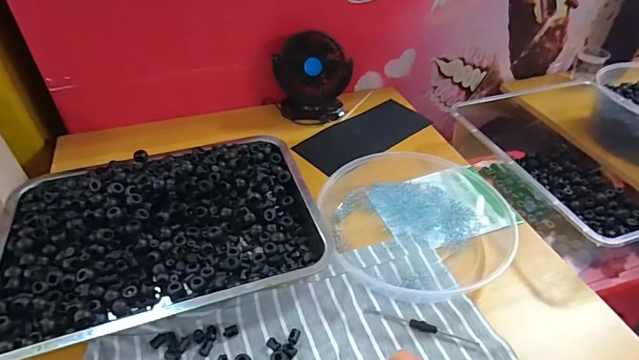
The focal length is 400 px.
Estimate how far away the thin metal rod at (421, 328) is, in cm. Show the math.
Endpoints: (371, 309), (479, 345)
Real size ≈ 11.6 cm
Size in pixels = √((479 − 371)² + (345 − 309)²) = 114 px
Depth = focal length × real size ÷ size in pixels = 400 × 11.6 ÷ 114 = 40.7 cm
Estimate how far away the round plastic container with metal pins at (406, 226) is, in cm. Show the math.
Endpoints: (322, 219), (517, 220)
Real size ≈ 25.3 cm
Size in pixels = √((517 − 322)² + (220 − 219)²) = 195 px
Depth = focal length × real size ÷ size in pixels = 400 × 25.3 ÷ 195 = 51.9 cm
